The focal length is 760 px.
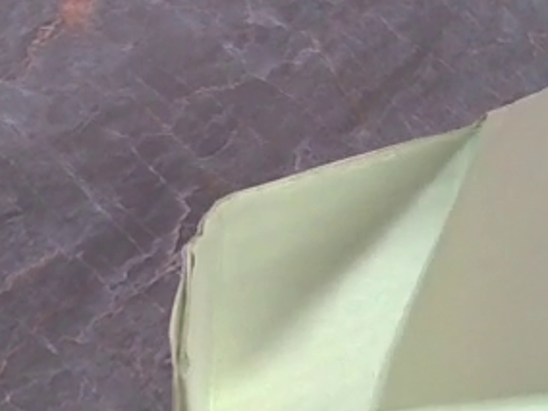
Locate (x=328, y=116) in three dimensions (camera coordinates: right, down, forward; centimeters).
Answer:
(1.8, -2.9, 26.1)

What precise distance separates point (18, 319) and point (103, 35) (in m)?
0.099

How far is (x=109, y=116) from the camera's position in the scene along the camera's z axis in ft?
0.727

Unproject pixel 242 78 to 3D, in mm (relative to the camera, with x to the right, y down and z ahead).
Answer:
(-11, -41, 252)

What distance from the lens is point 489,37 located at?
0.323m

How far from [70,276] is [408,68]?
0.158 m

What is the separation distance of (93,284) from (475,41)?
7.71 inches

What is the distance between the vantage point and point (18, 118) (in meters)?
0.208

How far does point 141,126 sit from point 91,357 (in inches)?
2.95

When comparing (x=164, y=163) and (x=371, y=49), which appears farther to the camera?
(x=371, y=49)

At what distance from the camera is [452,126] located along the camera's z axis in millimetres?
285

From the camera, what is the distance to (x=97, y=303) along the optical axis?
19.0 centimetres

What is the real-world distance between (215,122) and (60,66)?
50 mm

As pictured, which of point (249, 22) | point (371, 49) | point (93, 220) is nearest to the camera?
point (93, 220)

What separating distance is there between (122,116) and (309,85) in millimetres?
71

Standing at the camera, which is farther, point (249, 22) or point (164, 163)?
point (249, 22)

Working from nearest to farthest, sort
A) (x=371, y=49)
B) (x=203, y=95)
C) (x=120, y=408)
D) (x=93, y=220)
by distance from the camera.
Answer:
(x=120, y=408), (x=93, y=220), (x=203, y=95), (x=371, y=49)

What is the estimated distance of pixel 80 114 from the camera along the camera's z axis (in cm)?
21.7

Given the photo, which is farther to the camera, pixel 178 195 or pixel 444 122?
pixel 444 122

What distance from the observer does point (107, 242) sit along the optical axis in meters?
0.200

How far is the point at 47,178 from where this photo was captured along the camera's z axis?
0.664 feet

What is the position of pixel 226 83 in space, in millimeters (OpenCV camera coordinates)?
(-16, -39, 248)

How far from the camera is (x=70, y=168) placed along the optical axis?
20.7cm
